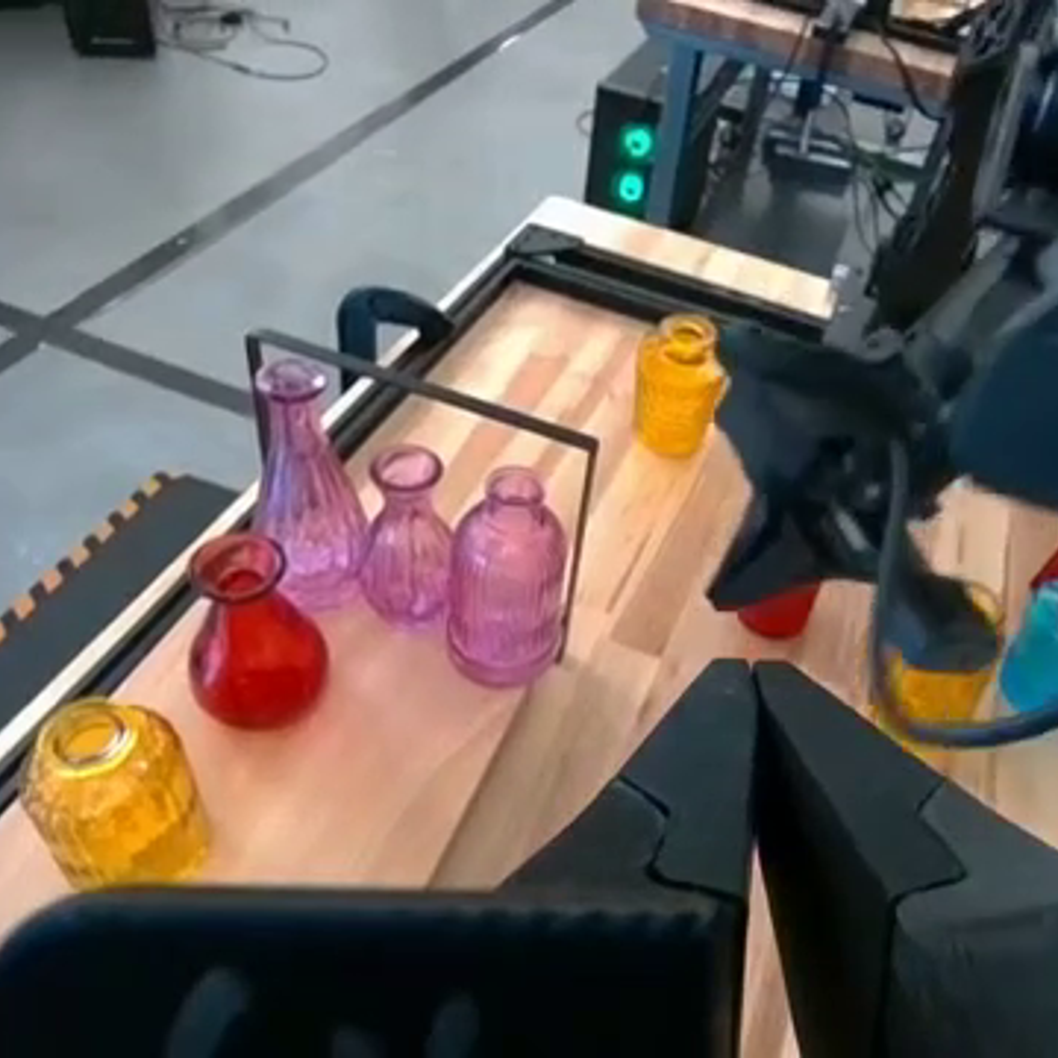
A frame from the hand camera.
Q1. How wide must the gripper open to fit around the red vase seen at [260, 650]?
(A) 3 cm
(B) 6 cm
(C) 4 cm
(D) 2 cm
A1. (B)

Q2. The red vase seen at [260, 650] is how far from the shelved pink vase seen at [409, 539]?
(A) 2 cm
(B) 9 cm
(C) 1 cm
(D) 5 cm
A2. (B)

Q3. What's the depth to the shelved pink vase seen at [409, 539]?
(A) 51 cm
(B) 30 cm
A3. (A)

